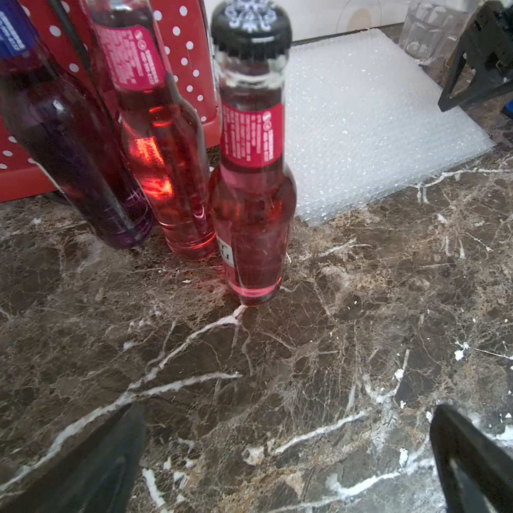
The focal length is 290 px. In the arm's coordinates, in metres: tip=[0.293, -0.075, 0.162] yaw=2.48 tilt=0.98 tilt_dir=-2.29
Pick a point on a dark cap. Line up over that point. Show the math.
Dark cap: pixel (249, 24)
Going straight down, the gripper lands at: (272, 424)
Error right in the picture ≈ -0.016 m
Error up in the picture ≈ 0.104 m
Picture right, in the arm's axes = (cos(yaw), sin(yaw)) = (cos(2.48), sin(2.48)) = (-0.789, 0.614)
Picture up, in the arm's axes = (-sin(yaw), cos(yaw)) = (-0.614, -0.789)
Move = error right · picture right + error up · picture up = -0.016 · (-0.789, 0.614) + 0.104 · (-0.614, -0.789) = (-0.051, -0.092) m
Goal = tip + move = (0.293, -0.075) + (-0.051, -0.092) = (0.242, -0.167) m
Distance to move = √((-0.051)² + (-0.092)²) = 0.105 m
Already lined up (within 0.02 m)? 0.105 ≥ 0.02, so no
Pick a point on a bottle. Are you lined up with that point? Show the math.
Bottle: pixel (53, 114)
Going straight down, the gripper lands at: (272, 424)
Error right in the picture ≈ -0.139 m
Error up in the picture ≈ 0.152 m
Picture right, in the arm's axes = (cos(yaw), sin(yaw)) = (cos(2.48), sin(2.48)) = (-0.789, 0.614)
Picture up, in the arm's axes = (-sin(yaw), cos(yaw)) = (-0.614, -0.789)
Move = error right · picture right + error up · picture up = -0.139 · (-0.789, 0.614) + 0.152 · (-0.614, -0.789) = (0.016, -0.205) m
Goal = tip + move = (0.293, -0.075) + (0.016, -0.205) = (0.309, -0.280) m
Distance to move = √(0.016² + (-0.205)²) = 0.206 m
Lined up (within 0.02 m)? 0.206 ≥ 0.02, so no
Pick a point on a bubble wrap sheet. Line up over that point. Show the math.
Bubble wrap sheet: pixel (372, 137)
Going straight down, the gripper lands at: (272, 424)
Error right in the picture ≈ 0.127 m
Error up in the picture ≈ 0.313 m
Picture right, in the arm's axes = (cos(yaw), sin(yaw)) = (cos(2.48), sin(2.48)) = (-0.789, 0.614)
Picture up, in the arm's axes = (-sin(yaw), cos(yaw)) = (-0.614, -0.789)
Move = error right · picture right + error up · picture up = 0.127 · (-0.789, 0.614) + 0.313 · (-0.614, -0.789) = (-0.292, -0.169) m
Goal = tip + move = (0.293, -0.075) + (-0.292, -0.169) = (0.001, -0.244) m
Distance to move = √((-0.292)² + (-0.169)²) = 0.337 m
Already lined up (within 0.02 m)? 0.337 ≥ 0.02, so no
